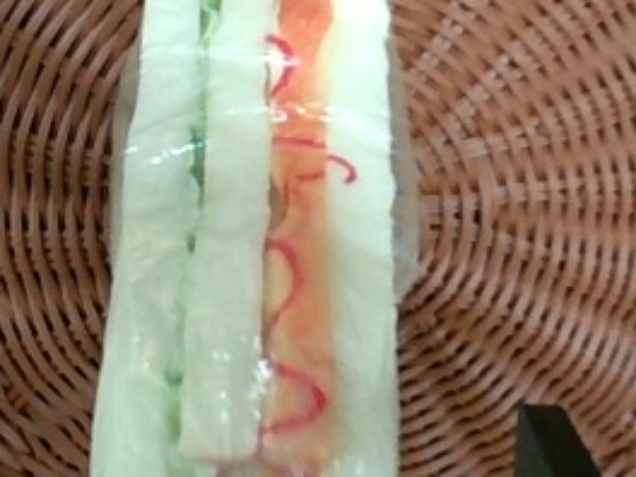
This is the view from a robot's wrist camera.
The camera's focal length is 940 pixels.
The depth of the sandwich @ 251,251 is 16.1 cm.
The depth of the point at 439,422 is 27.3 cm.
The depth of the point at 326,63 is 18.0 cm.
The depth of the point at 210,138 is 17.2 cm.
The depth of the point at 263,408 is 14.8 cm.
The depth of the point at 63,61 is 24.1 cm.
